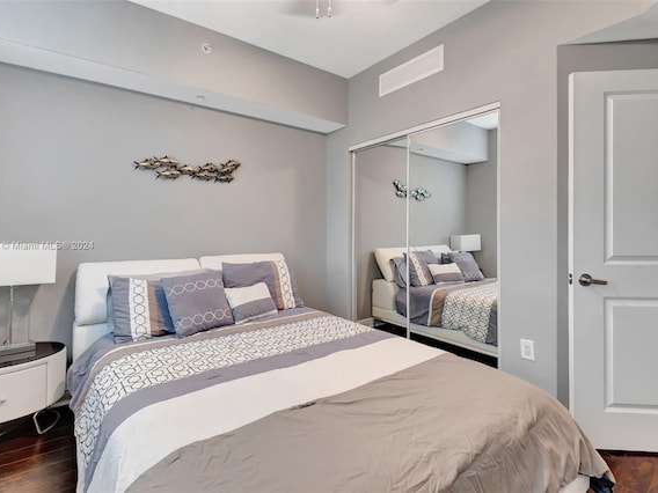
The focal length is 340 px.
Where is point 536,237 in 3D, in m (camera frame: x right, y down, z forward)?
(1.26, -0.05, 2.11)

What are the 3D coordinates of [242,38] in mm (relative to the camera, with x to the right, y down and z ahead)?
(-689, -1651, 2659)

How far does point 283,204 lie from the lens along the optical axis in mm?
3383

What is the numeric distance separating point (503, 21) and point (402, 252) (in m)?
1.79

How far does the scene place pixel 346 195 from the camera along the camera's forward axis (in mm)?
3485

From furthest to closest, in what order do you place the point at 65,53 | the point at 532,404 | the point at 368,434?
the point at 65,53
the point at 532,404
the point at 368,434

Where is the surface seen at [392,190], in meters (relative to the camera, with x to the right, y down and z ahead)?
(0.58, -0.52, 3.16)

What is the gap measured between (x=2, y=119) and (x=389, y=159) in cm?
282

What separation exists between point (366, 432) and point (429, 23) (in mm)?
2739

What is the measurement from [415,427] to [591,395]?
154 centimetres

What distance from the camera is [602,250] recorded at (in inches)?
77.4

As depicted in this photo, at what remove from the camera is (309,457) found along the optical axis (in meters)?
0.92

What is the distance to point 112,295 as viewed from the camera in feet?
6.73

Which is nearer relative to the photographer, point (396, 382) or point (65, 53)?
point (396, 382)

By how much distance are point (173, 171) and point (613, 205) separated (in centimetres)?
297

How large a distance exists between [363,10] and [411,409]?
8.22 feet

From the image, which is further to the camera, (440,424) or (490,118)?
(490,118)

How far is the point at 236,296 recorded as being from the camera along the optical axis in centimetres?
235

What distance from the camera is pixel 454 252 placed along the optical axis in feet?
8.73

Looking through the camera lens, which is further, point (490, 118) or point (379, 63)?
point (379, 63)

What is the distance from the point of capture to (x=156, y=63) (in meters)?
2.31

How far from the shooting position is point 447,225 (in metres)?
2.72

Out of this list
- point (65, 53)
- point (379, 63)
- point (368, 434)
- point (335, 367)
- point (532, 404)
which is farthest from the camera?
point (379, 63)
